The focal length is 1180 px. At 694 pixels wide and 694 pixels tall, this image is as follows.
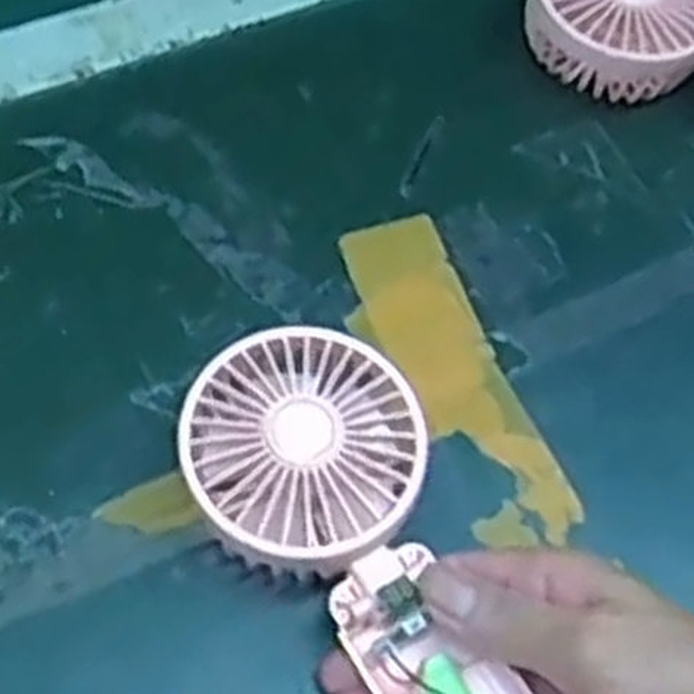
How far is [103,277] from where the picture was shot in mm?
500

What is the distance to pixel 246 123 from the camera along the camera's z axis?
54.8 cm

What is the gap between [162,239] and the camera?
515mm

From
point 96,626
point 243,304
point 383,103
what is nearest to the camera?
point 96,626

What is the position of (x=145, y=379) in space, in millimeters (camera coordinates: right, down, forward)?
(-83, 13, 483)

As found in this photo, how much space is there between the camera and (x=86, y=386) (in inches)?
18.83

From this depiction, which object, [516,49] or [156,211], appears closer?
[156,211]

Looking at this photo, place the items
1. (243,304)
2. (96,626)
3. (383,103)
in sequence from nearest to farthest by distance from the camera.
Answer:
(96,626), (243,304), (383,103)

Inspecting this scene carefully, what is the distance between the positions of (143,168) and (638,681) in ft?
0.97

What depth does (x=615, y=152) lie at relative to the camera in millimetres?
566

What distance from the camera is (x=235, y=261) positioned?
1.682ft

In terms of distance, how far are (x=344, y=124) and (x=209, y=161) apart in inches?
2.59

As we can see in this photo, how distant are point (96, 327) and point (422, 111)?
192mm

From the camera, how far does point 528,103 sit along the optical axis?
580 millimetres

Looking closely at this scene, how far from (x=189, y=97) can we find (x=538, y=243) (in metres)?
0.18

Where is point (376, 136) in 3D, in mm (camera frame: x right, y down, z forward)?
(14, -98, 542)

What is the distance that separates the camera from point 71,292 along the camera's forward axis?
0.50 m

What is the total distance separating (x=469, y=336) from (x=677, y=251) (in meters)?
0.11

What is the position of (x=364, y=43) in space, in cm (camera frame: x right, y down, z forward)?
(0.9, -14.8, 56.6)

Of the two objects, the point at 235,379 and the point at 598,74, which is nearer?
the point at 235,379

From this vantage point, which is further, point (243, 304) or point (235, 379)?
point (243, 304)

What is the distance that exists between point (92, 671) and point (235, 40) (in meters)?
0.30

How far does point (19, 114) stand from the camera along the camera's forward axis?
21.12 inches
